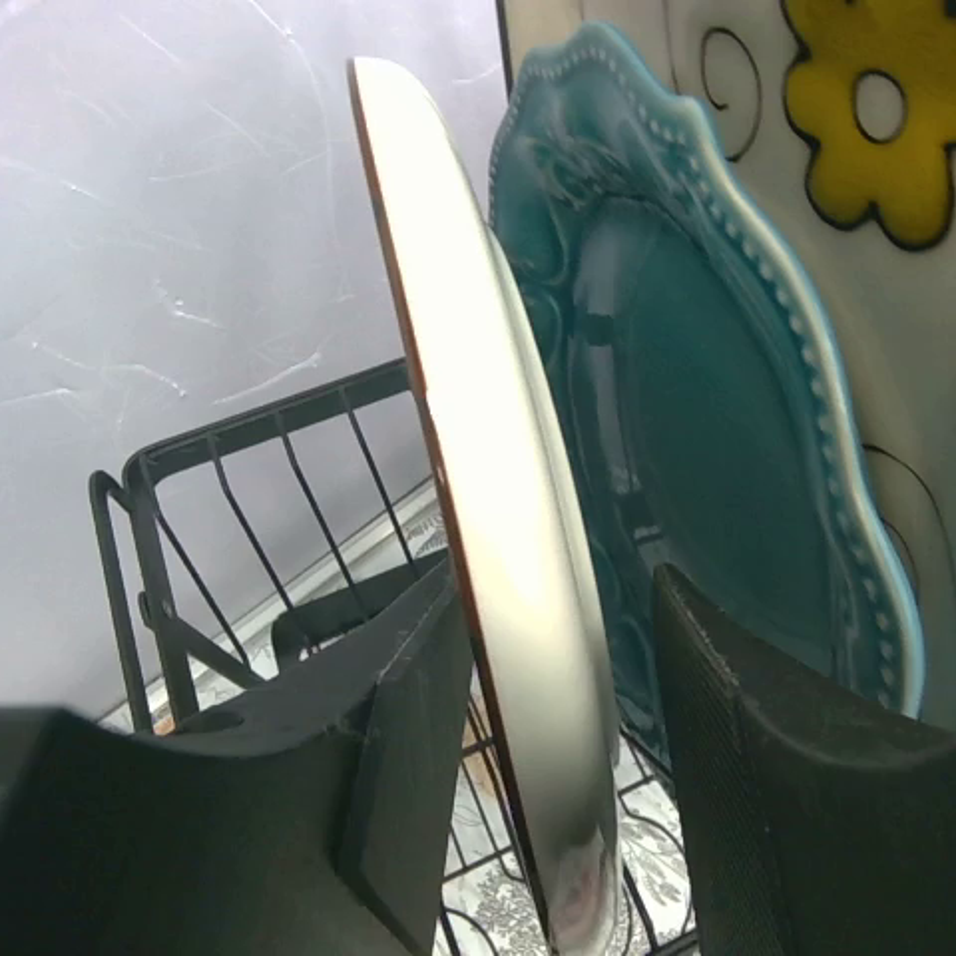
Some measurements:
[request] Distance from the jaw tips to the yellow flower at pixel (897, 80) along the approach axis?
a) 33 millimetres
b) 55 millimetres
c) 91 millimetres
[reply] a)
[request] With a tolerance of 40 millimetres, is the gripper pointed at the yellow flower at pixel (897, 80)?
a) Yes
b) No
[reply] b)
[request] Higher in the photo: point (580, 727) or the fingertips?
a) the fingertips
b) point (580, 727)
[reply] a)
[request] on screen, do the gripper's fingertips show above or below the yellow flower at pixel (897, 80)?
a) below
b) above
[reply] a)
